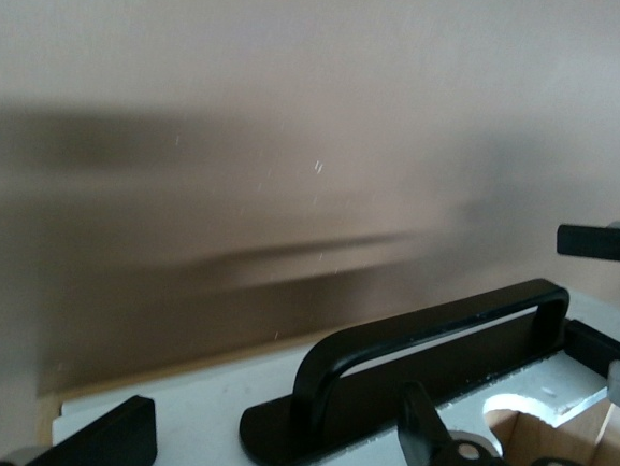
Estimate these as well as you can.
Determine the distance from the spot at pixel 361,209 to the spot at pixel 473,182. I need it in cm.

13.4

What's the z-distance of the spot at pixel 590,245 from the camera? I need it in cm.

29.1

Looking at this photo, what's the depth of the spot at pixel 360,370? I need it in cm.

21.1

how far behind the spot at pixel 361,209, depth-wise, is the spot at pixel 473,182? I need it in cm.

6.3

